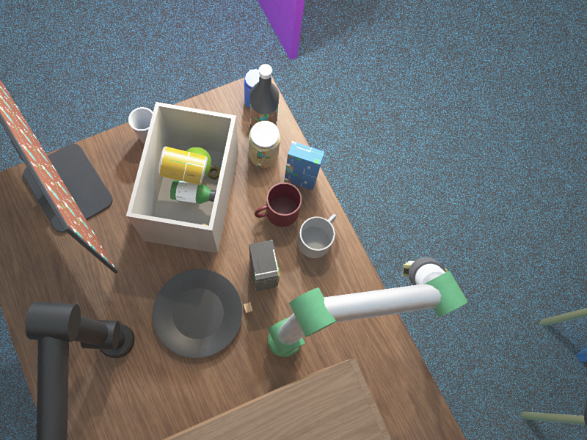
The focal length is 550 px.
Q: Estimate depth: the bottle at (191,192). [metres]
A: 1.42 m.
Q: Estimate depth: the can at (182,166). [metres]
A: 1.34 m.
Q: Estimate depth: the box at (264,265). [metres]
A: 1.33 m.
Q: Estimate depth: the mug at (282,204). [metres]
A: 1.54 m.
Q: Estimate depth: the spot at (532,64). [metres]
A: 2.64 m.
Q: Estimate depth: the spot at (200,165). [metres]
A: 1.35 m.
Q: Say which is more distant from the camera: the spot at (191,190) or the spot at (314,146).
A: The spot at (314,146).
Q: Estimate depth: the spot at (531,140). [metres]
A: 2.52 m.
